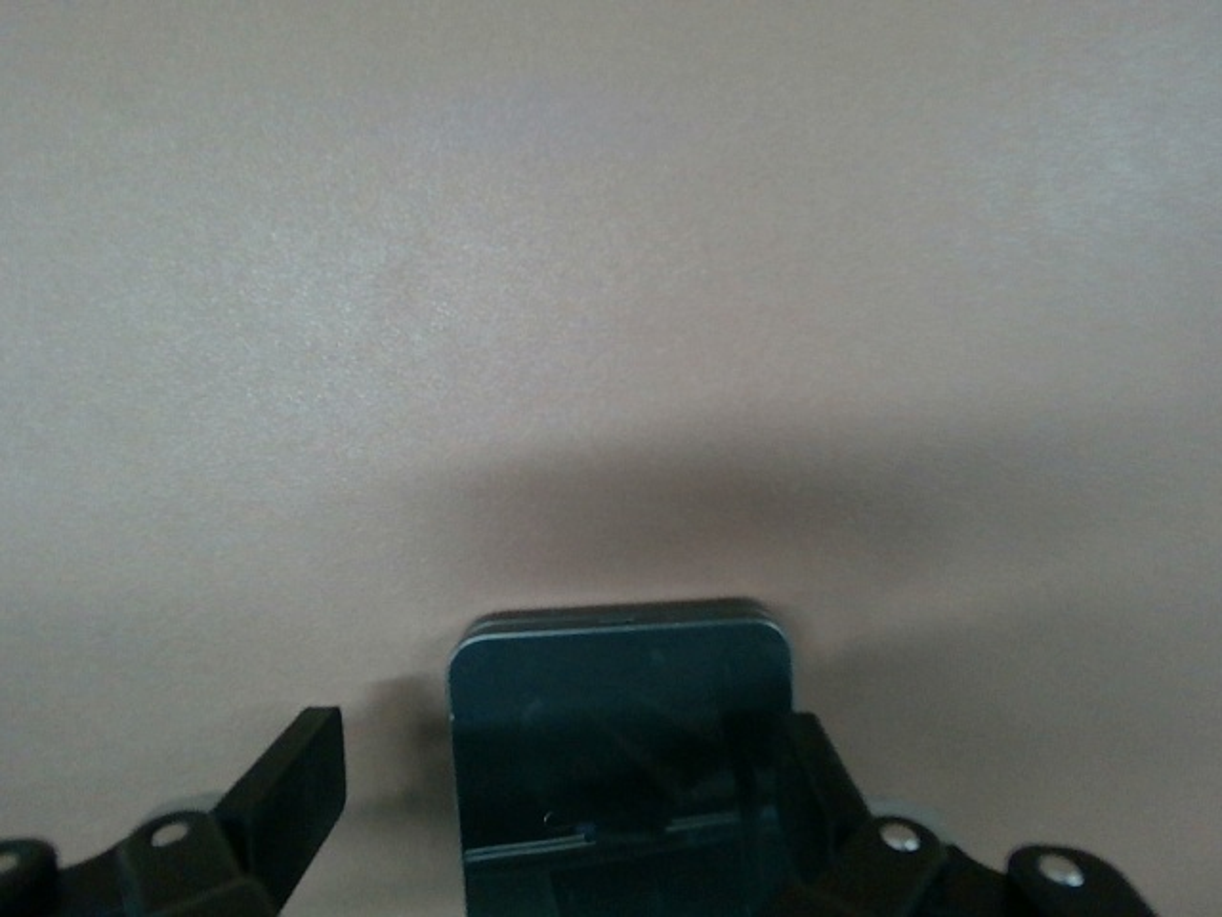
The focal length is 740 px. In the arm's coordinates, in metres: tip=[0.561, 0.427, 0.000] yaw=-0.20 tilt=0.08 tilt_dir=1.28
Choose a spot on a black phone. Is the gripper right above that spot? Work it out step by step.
Black phone: at (621, 747)
Spot straight below the gripper: (567, 730)
Gap right in the image ≈ 0.012 m
Gap up in the image ≈ -0.001 m
Image right, in the arm's axes = (cos(yaw), sin(yaw)) = (cos(-0.20), sin(-0.20)) = (0.980, -0.199)
Image up, in the arm's axes = (-sin(yaw), cos(yaw)) = (0.199, 0.980)
Move = gap right * image right + gap up * image up = 0.012 * (0.980, -0.199) + (-0.001) * (0.199, 0.980) = (0.012, -0.003) m
Goal = tip + move = (0.561, 0.427) + (0.012, -0.003) = (0.573, 0.424) m
Distance to move = sqrt(0.012^2 + (-0.003)^2) = 0.012 m
Lined up (within 0.02 m)? 0.012 < 0.02, so yes
